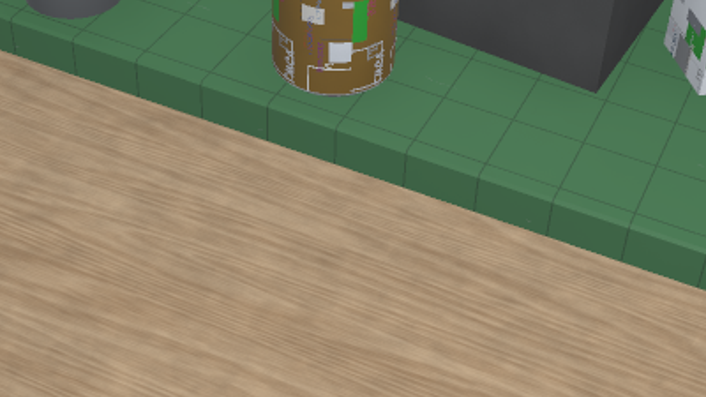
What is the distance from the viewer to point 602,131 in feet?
2.489

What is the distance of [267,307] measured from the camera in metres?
1.829

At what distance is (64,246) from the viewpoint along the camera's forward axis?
6.252 ft

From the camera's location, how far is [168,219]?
6.402ft

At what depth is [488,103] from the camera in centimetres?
77.4
